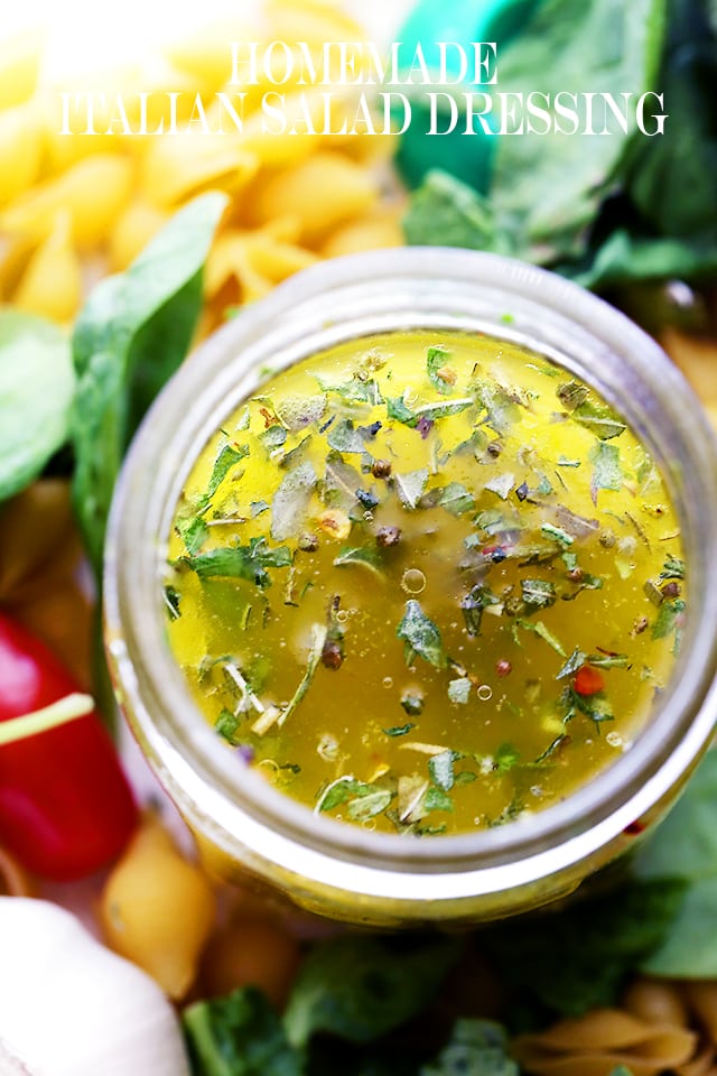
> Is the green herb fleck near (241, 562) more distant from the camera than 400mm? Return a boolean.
false
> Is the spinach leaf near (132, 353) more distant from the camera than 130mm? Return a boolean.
true
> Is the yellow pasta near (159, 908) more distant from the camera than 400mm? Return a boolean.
false
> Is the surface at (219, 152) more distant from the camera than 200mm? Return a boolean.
true
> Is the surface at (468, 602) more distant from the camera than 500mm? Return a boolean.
false
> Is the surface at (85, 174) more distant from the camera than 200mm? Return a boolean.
true
